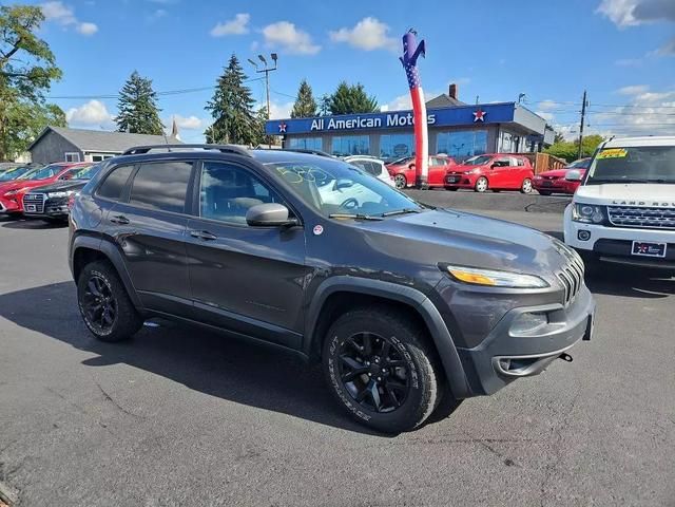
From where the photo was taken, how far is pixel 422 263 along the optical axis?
284 cm

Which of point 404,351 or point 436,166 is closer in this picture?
point 404,351

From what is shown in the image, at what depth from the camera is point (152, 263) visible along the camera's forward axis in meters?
4.14

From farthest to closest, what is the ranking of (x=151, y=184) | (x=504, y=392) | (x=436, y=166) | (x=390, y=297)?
(x=436, y=166) → (x=151, y=184) → (x=504, y=392) → (x=390, y=297)

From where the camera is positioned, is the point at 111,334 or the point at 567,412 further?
the point at 111,334

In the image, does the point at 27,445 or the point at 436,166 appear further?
the point at 436,166

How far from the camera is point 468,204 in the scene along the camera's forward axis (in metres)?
17.1

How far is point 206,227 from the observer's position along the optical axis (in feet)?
12.3

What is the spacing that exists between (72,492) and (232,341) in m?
2.20

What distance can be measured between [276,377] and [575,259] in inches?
93.8

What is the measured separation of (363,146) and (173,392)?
3622cm

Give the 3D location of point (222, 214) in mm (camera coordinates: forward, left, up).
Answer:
(3750, 872, 291)

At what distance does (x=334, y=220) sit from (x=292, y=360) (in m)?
1.57

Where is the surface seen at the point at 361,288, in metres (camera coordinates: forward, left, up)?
(2.97, -0.14, -0.21)

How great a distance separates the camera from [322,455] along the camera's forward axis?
2.88m

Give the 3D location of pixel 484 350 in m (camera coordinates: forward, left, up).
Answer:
(2.73, -0.81, -0.53)

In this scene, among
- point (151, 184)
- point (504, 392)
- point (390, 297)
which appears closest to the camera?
point (390, 297)

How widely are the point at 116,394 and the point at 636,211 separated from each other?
5.76 metres

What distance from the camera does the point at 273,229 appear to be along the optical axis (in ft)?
11.2

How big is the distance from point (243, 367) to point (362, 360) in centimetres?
141

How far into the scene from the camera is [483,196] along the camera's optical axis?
1717 centimetres

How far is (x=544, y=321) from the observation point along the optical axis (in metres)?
2.82

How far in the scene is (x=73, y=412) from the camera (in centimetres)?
339
